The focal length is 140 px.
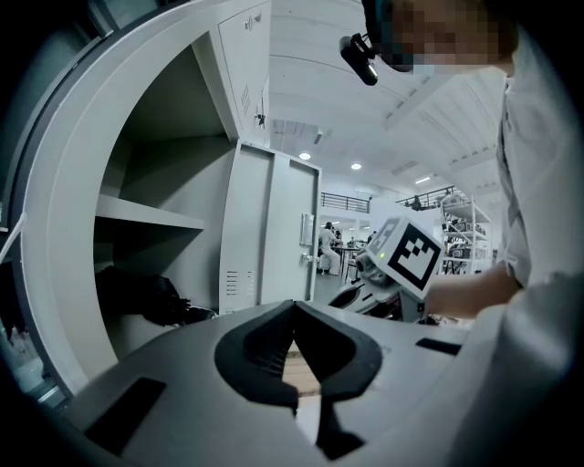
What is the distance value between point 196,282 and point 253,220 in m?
0.207

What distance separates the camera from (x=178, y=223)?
191 mm

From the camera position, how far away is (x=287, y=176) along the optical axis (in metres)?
0.355

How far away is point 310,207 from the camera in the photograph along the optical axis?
40.1 centimetres

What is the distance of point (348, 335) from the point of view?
5.7cm

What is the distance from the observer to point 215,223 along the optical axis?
0.968 feet

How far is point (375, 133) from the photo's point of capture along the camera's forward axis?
165.8 cm

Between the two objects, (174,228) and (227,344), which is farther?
(174,228)

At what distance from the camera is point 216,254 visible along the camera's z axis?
0.294 metres

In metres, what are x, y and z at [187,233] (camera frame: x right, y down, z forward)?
(-0.251, -0.001, 0.285)

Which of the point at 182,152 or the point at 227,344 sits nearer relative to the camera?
the point at 227,344

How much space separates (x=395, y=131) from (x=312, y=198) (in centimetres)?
236.0

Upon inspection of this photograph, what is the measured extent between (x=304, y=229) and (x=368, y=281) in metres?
0.245

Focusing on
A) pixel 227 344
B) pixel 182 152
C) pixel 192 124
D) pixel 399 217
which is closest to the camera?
pixel 227 344

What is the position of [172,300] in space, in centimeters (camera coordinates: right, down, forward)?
(-22.3, 12.6, 19.5)

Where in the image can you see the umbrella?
[137, 295]

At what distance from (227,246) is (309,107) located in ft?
7.086

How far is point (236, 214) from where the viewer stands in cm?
30.5
